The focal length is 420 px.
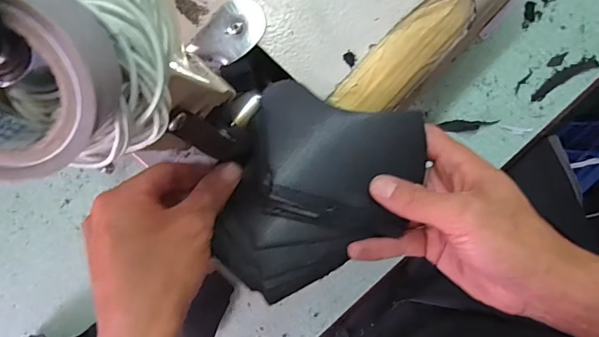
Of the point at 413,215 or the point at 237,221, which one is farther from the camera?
the point at 237,221

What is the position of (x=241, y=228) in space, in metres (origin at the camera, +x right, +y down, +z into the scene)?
(-0.039, 0.040, 0.278)

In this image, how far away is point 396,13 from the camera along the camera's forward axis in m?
0.286

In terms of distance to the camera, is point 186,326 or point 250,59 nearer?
point 250,59

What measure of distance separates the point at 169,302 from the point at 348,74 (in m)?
0.185

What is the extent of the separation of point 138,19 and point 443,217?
0.190m

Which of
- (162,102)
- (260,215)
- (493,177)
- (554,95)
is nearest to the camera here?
(162,102)

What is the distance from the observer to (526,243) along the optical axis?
0.743 feet

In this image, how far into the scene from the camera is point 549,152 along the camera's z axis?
46.3 centimetres

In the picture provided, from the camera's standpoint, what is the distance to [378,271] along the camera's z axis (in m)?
0.443

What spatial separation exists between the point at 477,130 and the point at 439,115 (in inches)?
1.62

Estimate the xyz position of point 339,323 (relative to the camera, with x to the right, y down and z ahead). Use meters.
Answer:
(0.045, 0.175, 0.473)

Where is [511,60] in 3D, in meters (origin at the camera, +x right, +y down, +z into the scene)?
(0.214, -0.109, 0.422)

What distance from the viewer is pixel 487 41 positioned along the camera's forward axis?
0.423 metres

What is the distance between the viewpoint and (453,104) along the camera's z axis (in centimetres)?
42.9

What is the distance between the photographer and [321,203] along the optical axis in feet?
0.897

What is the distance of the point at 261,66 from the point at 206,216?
115 mm

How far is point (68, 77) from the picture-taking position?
9.8 centimetres

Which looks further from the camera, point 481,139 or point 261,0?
point 481,139

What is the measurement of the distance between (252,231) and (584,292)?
0.194m

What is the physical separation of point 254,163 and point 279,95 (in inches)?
1.97

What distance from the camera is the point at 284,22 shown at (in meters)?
0.291

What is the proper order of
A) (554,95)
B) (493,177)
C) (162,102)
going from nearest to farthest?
(162,102)
(493,177)
(554,95)
